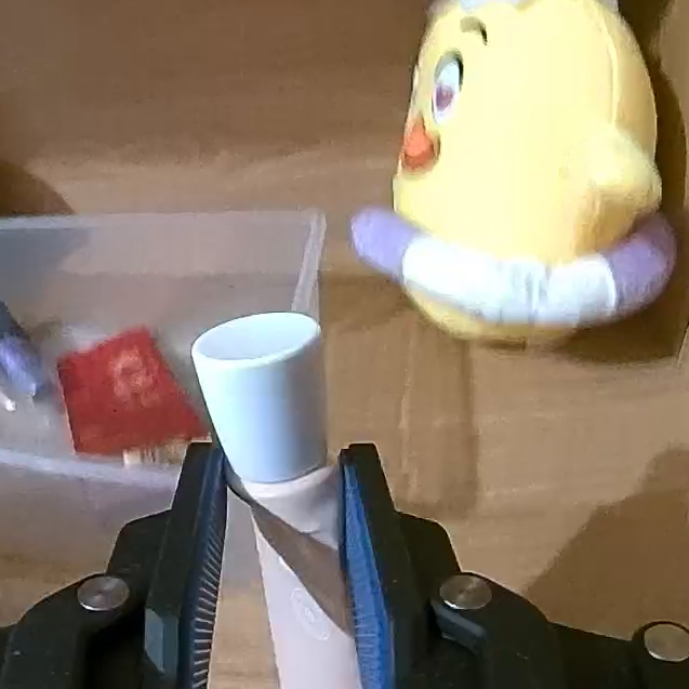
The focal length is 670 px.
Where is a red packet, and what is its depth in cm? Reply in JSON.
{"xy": [126, 401], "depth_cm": 30.9}
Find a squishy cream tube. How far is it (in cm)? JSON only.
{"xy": [259, 367], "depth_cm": 10.1}
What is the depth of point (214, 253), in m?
0.331
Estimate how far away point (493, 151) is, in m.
0.258
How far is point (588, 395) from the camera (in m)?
0.293
